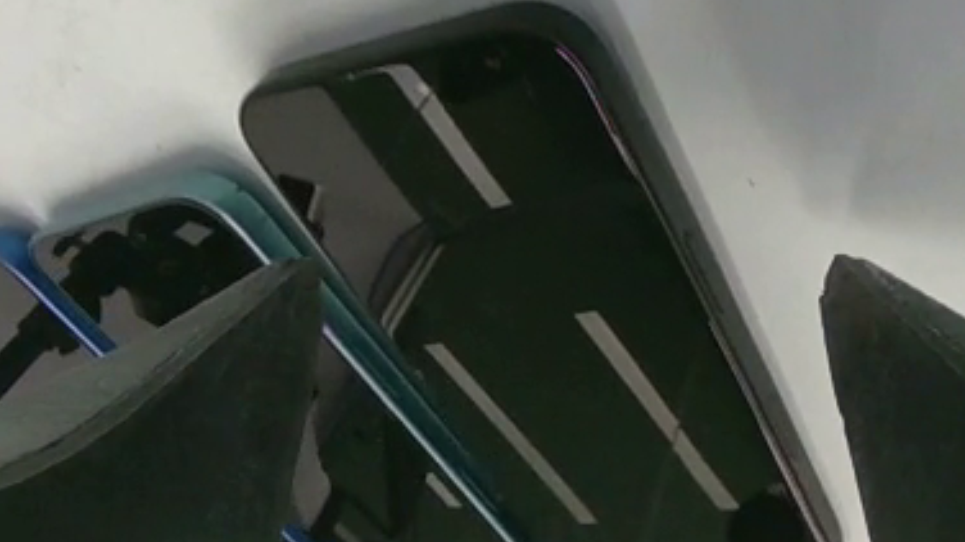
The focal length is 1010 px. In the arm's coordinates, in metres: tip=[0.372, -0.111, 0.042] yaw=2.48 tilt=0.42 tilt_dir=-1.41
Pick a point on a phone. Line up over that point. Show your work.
Phone: at (483, 186)
Spot straight below the gripper: (607, 202)
Offset right in the picture ≈ -0.022 m
Offset up in the picture ≈ -0.002 m
Picture right, in the arm's axes = (cos(yaw), sin(yaw)) = (cos(2.48), sin(2.48)) = (-0.789, 0.614)
Picture up, in the arm's axes = (-sin(yaw), cos(yaw)) = (-0.614, -0.789)
Move = offset right × picture right + offset up × picture up = -0.022 × (-0.789, 0.614) + (-0.002) × (-0.614, -0.789) = (0.019, -0.012) m
Target = tip + move = (0.372, -0.111) + (0.019, -0.012) = (0.391, -0.123) m
Distance to move = √(0.019² + (-0.012)²) = 0.022 m
Lined up to begin with (within 0.02 m)? 0.022 ≥ 0.02, so no
